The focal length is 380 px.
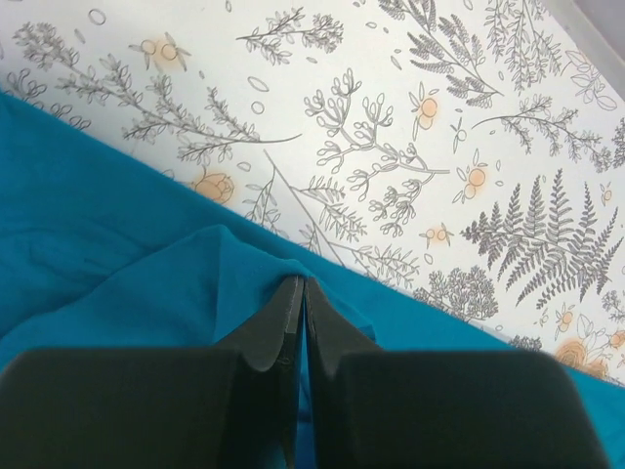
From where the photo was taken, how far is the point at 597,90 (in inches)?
10.21

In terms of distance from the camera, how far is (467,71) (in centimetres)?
22.6

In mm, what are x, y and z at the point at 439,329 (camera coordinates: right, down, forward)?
(93, 63, 261)

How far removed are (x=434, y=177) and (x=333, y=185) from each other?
0.07 m

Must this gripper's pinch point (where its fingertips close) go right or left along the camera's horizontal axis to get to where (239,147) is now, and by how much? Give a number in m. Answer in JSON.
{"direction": "left", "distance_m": 0.032}

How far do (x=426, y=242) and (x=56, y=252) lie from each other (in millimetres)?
206

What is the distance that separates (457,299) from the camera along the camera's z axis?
0.27 m

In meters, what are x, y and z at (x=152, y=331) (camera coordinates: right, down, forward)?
(-0.077, 0.047, 0.193)

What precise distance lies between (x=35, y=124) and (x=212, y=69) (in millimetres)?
81

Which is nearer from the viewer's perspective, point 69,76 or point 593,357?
point 69,76

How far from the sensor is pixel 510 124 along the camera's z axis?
0.24m

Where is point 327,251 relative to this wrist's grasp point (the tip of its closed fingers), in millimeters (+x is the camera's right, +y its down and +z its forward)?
(15, -10, 76)

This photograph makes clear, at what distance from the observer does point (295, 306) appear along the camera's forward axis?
109mm

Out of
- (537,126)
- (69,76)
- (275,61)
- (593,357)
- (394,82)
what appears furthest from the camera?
(593,357)

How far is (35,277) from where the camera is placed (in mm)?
176

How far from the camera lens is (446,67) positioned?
22.2 cm

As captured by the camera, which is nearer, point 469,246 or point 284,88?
point 284,88

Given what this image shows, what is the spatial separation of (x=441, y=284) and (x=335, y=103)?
13.9 centimetres

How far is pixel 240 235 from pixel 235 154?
0.04 metres

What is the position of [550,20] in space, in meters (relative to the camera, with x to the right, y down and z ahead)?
(0.153, -0.136, 0.236)

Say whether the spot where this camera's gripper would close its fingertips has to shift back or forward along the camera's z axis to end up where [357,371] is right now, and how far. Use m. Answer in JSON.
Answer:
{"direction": "back", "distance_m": 0.117}

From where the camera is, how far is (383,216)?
0.23 m

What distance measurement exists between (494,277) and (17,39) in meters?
0.30

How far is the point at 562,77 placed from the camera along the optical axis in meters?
0.25

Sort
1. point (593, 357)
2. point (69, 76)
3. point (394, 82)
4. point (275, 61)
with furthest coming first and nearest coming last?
point (593, 357), point (394, 82), point (275, 61), point (69, 76)

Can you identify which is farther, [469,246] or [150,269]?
[469,246]

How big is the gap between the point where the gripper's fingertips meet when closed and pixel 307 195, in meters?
0.08
